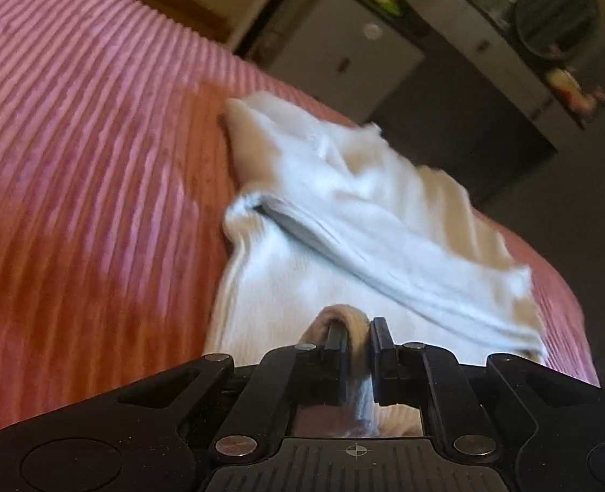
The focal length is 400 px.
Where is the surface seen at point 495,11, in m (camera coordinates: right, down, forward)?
(0.703, -0.886, 1.210)

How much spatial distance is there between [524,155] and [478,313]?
1.553 metres

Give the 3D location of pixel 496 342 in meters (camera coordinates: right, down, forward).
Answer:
(0.196, 0.102, 0.374)

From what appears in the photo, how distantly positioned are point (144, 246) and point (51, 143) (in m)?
0.095

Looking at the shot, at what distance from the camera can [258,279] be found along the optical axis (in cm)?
24.4

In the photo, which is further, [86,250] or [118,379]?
[86,250]

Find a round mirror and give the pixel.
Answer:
(557, 14)

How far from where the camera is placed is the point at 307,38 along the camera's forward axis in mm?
1175

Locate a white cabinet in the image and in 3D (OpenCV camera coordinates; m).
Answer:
(348, 57), at (0.140, -0.612, 1.216)

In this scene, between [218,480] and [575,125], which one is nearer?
[218,480]

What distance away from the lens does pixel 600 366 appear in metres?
0.980

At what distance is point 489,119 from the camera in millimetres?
1758

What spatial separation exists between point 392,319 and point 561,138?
153.7cm

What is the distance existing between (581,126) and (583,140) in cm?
8.2

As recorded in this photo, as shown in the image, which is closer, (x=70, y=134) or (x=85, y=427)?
(x=85, y=427)

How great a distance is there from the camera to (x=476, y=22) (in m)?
1.088

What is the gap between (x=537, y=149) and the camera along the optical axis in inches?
60.46

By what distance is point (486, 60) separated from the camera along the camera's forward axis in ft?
3.892

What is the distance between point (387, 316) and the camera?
0.310 m

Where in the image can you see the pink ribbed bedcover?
(57, 144)
